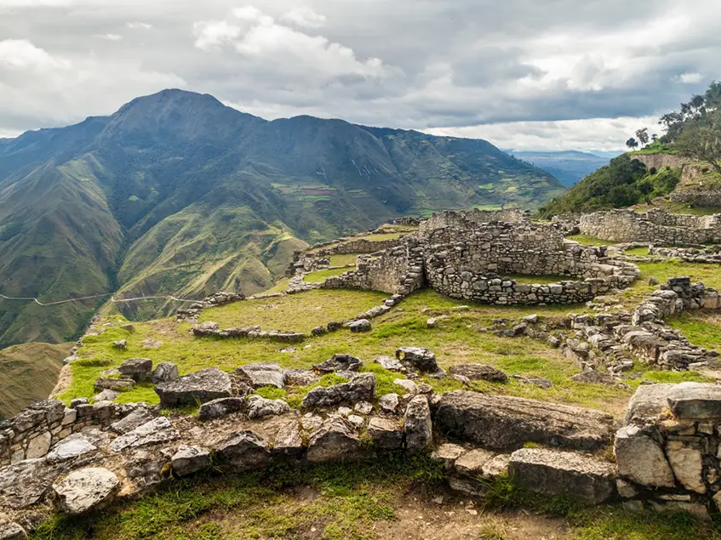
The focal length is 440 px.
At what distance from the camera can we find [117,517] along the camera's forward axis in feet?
21.3

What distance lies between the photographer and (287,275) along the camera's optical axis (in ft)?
148

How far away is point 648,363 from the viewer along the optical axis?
11365 millimetres

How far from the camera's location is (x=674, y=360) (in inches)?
423

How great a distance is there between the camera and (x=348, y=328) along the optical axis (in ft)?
60.7

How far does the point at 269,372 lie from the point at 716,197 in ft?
164

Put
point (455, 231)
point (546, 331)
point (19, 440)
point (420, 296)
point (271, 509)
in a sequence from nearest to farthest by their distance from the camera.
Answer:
point (271, 509)
point (19, 440)
point (546, 331)
point (420, 296)
point (455, 231)

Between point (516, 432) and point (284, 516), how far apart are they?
12.3ft

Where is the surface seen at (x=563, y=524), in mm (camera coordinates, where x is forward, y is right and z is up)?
(5712, 2709, -3383)

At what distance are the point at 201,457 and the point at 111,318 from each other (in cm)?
2384

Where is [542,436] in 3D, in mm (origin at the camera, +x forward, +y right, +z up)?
(6749, 2860, -2614)

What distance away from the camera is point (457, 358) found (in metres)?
13.4

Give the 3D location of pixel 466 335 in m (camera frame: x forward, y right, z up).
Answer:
(15.62, 3.81, -2.36)

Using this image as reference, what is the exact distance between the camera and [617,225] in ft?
108

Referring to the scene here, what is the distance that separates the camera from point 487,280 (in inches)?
733

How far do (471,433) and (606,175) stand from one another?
2931 inches

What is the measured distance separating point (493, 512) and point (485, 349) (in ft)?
27.5

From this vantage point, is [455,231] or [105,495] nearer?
[105,495]

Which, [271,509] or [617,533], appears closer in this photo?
[617,533]

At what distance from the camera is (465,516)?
6.15 meters

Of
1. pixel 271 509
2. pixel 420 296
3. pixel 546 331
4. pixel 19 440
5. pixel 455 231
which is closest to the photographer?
pixel 271 509

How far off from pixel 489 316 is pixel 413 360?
7.23 meters

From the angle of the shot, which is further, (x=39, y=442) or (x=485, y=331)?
(x=485, y=331)
